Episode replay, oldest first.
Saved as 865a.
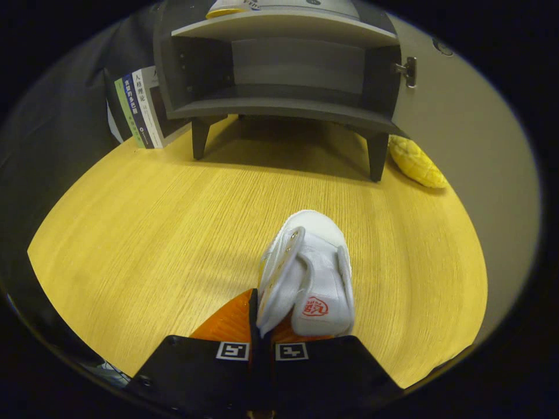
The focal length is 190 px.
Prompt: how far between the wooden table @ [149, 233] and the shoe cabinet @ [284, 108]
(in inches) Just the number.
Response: 10.4

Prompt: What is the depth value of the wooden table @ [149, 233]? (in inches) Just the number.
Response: 8.5

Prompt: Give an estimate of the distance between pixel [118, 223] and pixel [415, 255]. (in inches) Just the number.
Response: 17.3

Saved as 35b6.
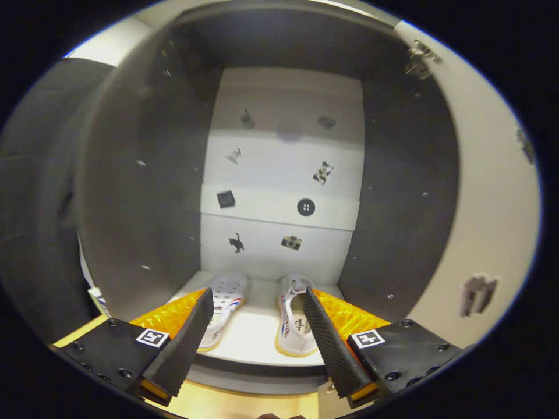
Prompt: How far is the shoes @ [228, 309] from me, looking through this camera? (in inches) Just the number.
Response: 9.5

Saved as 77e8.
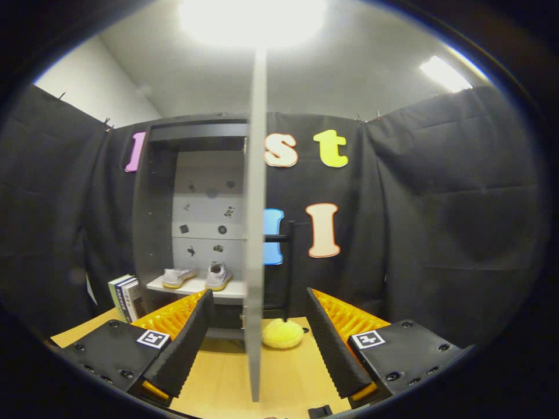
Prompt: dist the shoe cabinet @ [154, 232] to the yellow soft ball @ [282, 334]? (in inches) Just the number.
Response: 24.8

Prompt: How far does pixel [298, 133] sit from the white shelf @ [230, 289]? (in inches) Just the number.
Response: 36.8

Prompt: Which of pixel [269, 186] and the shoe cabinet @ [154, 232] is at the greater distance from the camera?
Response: pixel [269, 186]

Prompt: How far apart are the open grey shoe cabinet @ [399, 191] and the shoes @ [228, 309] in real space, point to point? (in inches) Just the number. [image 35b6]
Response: 12.5

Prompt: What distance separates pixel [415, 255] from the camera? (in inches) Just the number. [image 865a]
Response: 7.8

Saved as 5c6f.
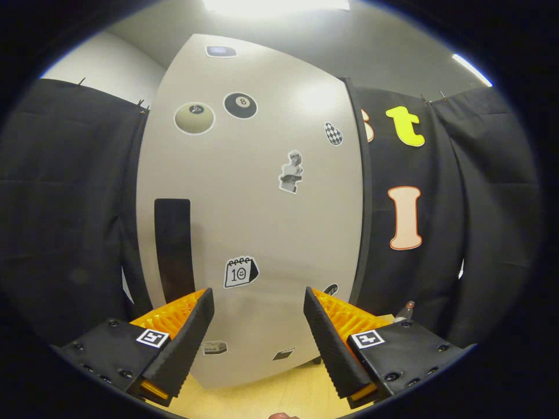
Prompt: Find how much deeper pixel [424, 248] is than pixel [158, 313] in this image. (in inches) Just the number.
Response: 22.0

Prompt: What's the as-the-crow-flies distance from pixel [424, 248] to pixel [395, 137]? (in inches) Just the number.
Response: 22.5

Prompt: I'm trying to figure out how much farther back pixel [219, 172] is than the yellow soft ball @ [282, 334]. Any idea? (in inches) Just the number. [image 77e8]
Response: 9.5

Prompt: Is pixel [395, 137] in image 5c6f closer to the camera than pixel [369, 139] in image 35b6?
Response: Nope

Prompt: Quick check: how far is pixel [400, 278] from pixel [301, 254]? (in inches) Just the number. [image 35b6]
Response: 9.3

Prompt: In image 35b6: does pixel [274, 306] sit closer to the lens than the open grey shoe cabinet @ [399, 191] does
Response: Nope

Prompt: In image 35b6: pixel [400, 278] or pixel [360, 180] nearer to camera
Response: pixel [400, 278]

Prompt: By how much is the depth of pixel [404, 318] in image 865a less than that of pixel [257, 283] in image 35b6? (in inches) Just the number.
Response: 10.1

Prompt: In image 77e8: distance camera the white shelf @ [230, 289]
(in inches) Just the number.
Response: 21.1

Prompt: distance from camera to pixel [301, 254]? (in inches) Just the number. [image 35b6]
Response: 15.8

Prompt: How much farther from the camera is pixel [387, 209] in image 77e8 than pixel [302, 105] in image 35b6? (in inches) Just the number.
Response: 19.7

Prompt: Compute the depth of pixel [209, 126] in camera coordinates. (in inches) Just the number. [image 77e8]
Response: 22.0

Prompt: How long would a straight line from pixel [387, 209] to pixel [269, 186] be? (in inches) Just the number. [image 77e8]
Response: 24.3

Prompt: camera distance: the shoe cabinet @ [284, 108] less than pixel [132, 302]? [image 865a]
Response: Nope

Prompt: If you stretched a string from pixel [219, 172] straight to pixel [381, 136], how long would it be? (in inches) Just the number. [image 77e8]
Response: 35.8

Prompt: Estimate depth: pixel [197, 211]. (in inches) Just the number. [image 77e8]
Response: 30.0

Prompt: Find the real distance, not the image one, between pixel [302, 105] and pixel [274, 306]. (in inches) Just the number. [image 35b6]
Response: 19.0

